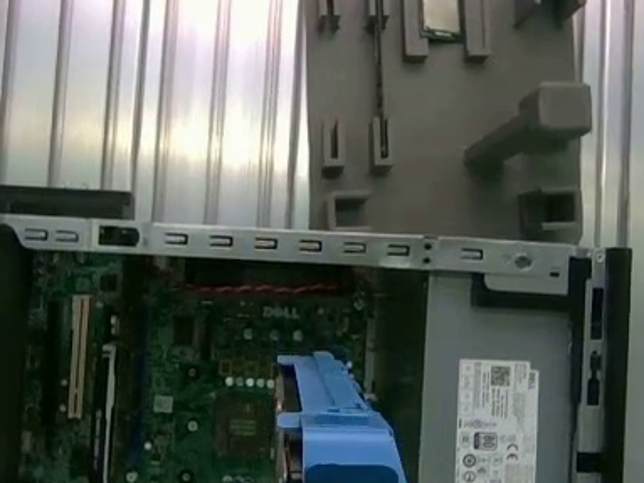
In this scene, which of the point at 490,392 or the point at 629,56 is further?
the point at 629,56

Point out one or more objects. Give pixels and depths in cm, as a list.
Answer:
- processor chip (438, 10): 51.3 cm

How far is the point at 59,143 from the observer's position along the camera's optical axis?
1.635 ft

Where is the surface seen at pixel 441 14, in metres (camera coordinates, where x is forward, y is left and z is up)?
(0.514, -0.090, 0.171)

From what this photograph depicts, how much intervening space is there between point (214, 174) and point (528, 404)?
0.28 m

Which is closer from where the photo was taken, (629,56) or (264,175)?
(264,175)

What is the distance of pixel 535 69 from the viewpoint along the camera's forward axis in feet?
1.73

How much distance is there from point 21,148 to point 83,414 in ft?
0.67

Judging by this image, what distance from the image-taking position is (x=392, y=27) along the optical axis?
0.52m

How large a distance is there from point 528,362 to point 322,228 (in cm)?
18.6

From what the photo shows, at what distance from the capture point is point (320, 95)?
0.51 meters

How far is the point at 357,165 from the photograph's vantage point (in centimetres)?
50.6

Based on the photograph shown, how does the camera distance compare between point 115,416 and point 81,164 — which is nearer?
point 115,416

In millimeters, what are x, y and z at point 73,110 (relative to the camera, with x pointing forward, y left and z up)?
(501, 189, 99)

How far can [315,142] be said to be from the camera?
50.4 cm

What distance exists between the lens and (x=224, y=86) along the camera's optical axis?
0.51 meters

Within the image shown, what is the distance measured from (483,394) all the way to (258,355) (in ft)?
0.60

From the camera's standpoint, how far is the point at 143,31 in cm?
51.2
